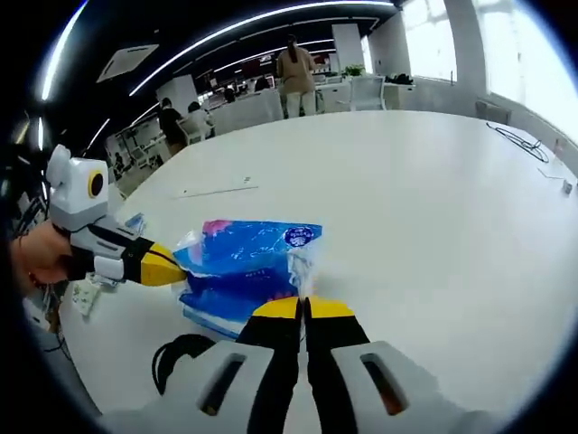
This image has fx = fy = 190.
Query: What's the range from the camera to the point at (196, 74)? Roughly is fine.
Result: Its depth is about 400 centimetres.
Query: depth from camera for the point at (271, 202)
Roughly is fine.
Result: The depth is 32 centimetres.
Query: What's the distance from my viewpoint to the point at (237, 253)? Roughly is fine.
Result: 16 centimetres, roughly.
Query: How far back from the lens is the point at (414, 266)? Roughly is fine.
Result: Approximately 18 centimetres.
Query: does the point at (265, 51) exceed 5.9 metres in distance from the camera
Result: no
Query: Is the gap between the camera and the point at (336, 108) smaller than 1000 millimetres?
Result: no
